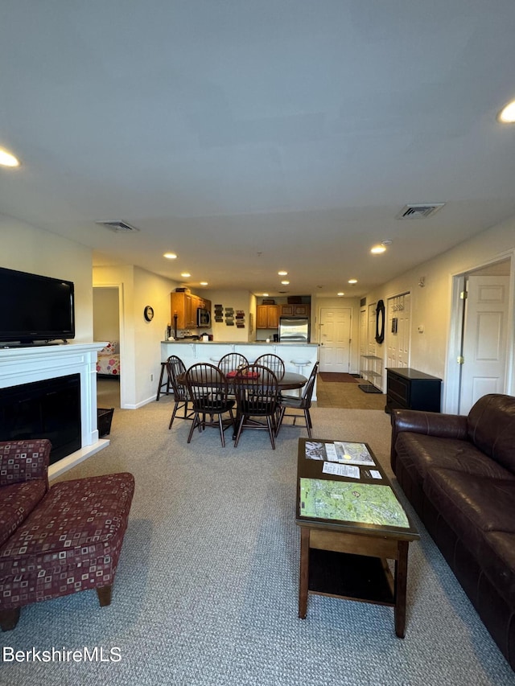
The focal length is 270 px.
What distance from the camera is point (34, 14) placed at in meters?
0.88

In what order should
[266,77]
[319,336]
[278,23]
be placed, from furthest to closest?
[319,336] > [266,77] > [278,23]

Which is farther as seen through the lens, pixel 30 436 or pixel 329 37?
pixel 30 436

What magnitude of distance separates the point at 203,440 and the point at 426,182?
322cm

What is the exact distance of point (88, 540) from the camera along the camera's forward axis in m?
1.17

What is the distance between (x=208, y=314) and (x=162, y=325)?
1892 mm

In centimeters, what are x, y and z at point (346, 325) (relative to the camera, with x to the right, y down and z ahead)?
(274, -55, 821)

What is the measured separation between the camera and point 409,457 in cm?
193

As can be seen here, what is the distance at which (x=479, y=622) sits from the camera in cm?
122

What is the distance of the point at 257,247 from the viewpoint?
3.43 meters

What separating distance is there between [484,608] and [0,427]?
3181 mm

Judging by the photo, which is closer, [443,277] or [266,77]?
[266,77]

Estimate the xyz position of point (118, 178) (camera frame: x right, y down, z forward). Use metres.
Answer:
(-0.96, -1.14, 1.85)

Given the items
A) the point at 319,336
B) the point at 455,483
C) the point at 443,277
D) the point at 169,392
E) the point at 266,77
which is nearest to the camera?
the point at 266,77

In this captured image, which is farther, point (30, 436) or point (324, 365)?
point (324, 365)

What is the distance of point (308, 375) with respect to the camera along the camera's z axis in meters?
4.84

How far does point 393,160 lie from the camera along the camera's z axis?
161 cm

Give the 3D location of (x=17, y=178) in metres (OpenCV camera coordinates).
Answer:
(-1.66, -1.14, 1.84)

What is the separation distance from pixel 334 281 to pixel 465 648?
17.6 feet

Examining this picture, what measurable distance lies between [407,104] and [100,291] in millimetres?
7577

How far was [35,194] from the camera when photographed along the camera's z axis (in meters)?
2.05

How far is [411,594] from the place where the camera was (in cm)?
135

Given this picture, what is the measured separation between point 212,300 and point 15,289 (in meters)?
5.32
